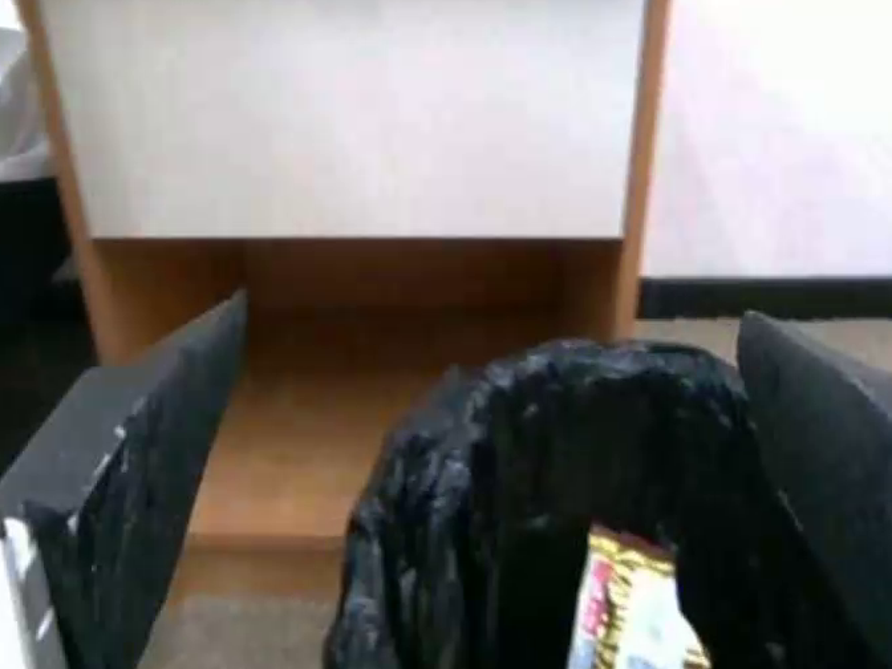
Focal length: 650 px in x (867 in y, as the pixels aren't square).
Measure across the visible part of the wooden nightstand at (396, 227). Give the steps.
Real size: about 37.9 cm
Edge pixels: (72, 234), (643, 223)
Apparent size = sqrt((643 - 72)^2 + (234 - 223)^2) = 571 px
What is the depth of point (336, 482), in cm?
58.8
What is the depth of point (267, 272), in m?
0.782
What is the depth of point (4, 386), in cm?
80.8
